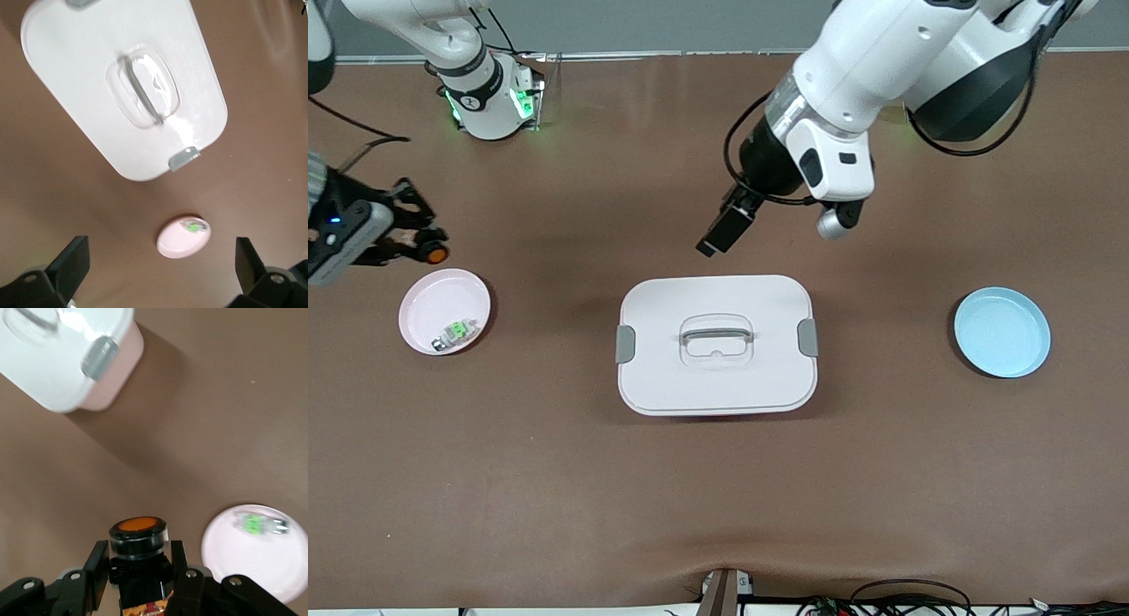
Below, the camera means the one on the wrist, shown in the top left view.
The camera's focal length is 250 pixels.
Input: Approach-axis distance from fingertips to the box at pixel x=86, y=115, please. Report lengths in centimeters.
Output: Roughly 23.2 centimeters.
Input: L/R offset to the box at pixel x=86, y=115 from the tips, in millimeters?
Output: Maybe 132 millimeters left.
